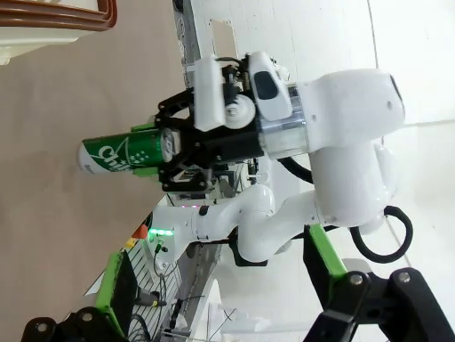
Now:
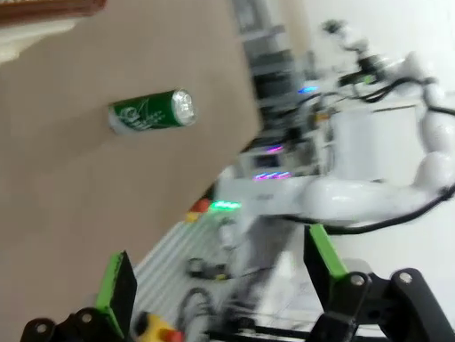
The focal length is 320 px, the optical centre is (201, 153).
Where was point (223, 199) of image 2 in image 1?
[157, 226]
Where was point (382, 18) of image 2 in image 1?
[309, 59]
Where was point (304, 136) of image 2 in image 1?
[229, 169]
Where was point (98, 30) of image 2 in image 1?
[63, 48]
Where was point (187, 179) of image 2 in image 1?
[131, 204]
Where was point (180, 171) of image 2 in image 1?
[126, 195]
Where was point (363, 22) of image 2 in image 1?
[290, 62]
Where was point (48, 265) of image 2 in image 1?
[6, 284]
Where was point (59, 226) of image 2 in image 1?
[18, 244]
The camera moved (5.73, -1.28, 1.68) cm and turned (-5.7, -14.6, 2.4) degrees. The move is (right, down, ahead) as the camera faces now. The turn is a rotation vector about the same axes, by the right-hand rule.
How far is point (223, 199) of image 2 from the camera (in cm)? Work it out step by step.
Match in image 1: (157, 226)
Lens distortion: small
Corrected for the turn = (157, 226) rotated by (5.7, 14.6, -2.4) degrees = (241, 193)
Parallax in x = 241 - 223 = 18 px
Pixels from centre = 241 - 201 = 40 px
Depth = (focal length * move right - pixels from centre * move ahead) / parallax = (320 * 5.73 - 40 * 1.68) / 18 = (1833.6 - 67.2) / 18 = 1766.4 / 18 = 98.1 cm
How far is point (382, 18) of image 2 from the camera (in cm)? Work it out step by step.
Match in image 1: (309, 59)
Lens distortion: too large to triangulate
Estimated depth: about 349.6 cm
